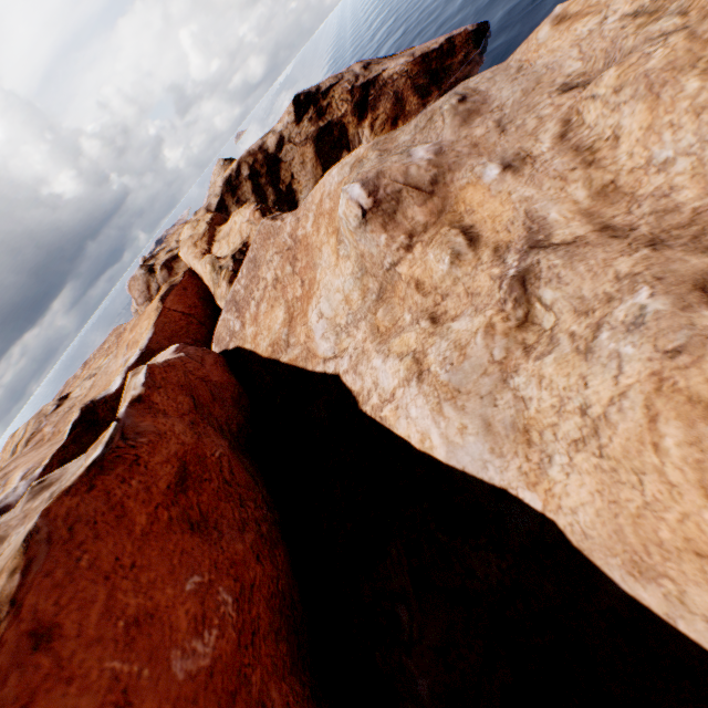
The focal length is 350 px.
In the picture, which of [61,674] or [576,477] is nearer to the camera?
[61,674]

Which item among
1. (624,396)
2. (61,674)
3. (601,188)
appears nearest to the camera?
(61,674)

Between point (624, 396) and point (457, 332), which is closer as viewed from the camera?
point (624, 396)

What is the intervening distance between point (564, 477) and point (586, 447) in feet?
2.99

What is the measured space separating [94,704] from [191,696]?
172 centimetres

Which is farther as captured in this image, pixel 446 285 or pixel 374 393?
pixel 374 393

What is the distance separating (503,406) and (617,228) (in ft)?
17.7

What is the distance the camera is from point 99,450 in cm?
945

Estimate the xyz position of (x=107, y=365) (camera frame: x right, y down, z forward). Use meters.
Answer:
(-24.42, 1.15, 35.12)

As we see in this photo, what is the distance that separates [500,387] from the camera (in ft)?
32.2

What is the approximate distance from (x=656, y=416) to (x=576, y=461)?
6.12 ft

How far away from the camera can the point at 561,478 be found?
8.03 m

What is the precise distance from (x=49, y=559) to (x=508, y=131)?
17.1 metres

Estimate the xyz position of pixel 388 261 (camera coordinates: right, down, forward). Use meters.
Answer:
(1.40, -3.72, 14.27)

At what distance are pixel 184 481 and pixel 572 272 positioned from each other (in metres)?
12.2

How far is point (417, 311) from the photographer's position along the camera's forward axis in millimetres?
13141

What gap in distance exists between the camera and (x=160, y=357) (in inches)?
803

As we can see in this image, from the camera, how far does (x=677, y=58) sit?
8.89 m

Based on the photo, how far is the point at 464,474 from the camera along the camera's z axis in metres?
9.76

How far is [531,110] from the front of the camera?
12320mm

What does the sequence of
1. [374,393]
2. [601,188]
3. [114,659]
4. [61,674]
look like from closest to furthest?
[61,674], [114,659], [601,188], [374,393]

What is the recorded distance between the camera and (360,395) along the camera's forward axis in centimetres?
1413

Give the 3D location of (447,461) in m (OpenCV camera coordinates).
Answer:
(2.68, 3.09, 10.14)
